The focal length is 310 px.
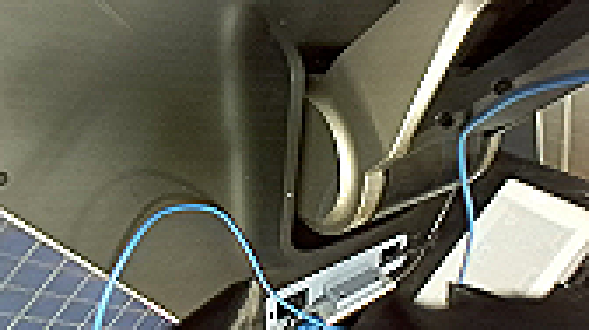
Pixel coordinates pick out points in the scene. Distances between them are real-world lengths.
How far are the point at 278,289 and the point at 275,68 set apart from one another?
224 mm

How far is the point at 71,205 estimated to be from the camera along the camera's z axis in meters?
0.199

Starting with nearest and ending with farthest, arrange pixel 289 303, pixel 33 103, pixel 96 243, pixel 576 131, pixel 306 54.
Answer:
1. pixel 33 103
2. pixel 96 243
3. pixel 306 54
4. pixel 289 303
5. pixel 576 131

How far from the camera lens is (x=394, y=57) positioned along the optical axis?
0.576 feet

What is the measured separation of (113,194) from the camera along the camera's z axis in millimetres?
210

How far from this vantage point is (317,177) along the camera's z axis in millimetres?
233

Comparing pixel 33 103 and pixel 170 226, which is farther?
pixel 170 226

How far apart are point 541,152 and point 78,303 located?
195.8 centimetres

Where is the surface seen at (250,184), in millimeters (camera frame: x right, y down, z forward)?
(-32, 9, 257)

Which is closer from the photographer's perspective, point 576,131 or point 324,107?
point 324,107

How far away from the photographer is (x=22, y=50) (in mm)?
166

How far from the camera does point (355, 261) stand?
38.3 centimetres

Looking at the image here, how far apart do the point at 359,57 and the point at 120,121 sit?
0.155 m

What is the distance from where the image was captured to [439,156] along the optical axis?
0.782 feet

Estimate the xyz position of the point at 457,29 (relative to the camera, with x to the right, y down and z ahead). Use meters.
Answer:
(0.082, -0.070, 0.153)

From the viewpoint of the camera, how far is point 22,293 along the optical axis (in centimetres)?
51.2

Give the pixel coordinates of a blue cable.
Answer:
[226,219]

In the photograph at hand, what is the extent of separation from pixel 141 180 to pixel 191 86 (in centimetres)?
7.4
